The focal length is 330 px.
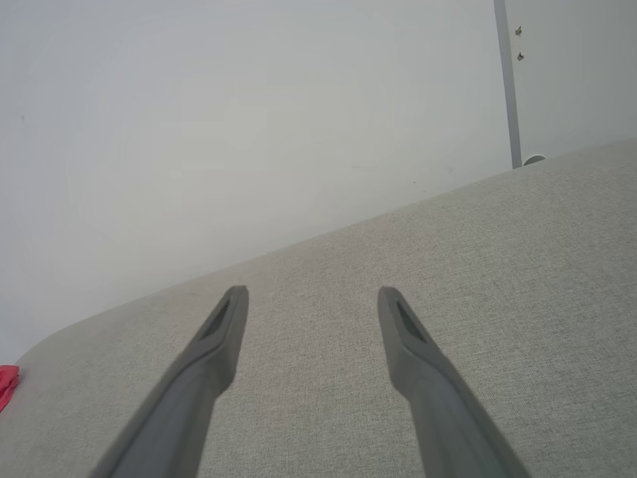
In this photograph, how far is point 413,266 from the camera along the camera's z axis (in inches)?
12.47

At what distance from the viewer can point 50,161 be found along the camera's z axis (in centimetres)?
59.5

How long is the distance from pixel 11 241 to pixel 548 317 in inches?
37.80

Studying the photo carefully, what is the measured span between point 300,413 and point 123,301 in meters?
0.693

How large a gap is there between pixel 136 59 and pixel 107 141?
0.518 feet

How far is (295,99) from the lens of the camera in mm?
532

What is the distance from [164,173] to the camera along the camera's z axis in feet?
1.971

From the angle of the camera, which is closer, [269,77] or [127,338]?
[127,338]

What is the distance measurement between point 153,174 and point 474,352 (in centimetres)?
59.1

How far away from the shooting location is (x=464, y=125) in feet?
1.792

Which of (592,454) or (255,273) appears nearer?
(592,454)

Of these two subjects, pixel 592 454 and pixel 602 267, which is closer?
pixel 592 454

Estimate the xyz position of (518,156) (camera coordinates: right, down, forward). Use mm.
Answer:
(361, -149, 600)

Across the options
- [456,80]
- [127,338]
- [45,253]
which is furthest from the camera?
[45,253]

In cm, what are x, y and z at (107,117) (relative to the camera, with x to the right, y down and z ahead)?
(-36.5, -21.1, 55.2)

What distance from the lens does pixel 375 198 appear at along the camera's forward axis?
0.614 m

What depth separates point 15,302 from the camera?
0.792 meters

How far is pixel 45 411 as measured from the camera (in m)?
0.374

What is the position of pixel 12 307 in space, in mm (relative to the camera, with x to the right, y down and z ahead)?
(-781, 174, 800)

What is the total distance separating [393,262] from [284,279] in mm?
129

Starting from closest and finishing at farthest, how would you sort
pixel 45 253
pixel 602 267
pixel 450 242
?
pixel 602 267 < pixel 450 242 < pixel 45 253

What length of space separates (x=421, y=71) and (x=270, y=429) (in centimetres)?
51.6

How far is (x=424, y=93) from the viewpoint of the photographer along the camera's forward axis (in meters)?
0.524
